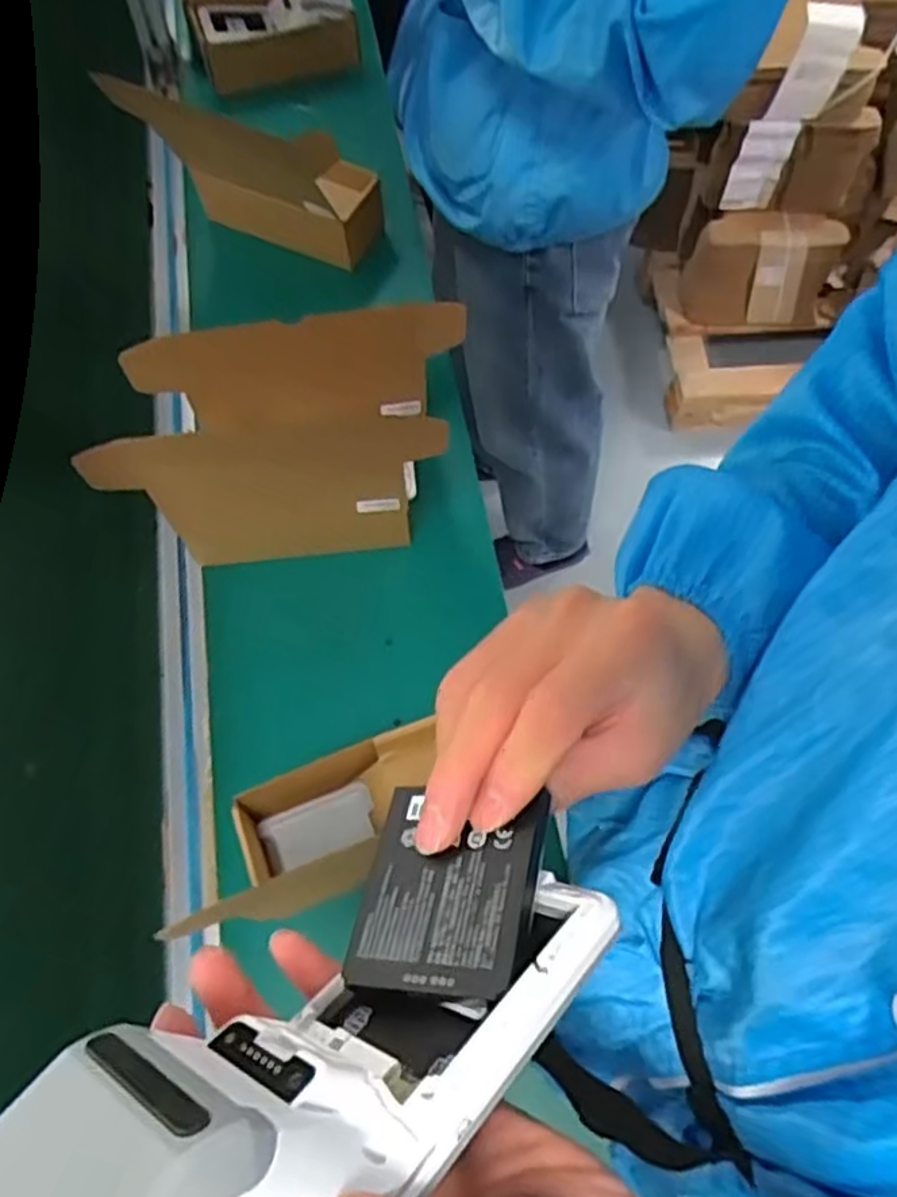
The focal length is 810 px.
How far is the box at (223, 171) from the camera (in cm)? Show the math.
Endpoints: (93, 82), (380, 184)
Physical size ≈ 35.9 cm
Apparent size = √((380 − 93)² + (184 − 82)²) = 305 px
Distance from the camera = focal length × physical size / apparent size = 810 × 35.9 / 305 = 95.3 cm
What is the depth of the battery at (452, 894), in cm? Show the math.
Endpoints: (420, 789), (420, 996)
Physical size ≈ 7.2 cm
Apparent size = 996 − 789 = 207 px
Distance from the camera = focal length × physical size / apparent size = 810 × 7.2 / 207 = 28.2 cm
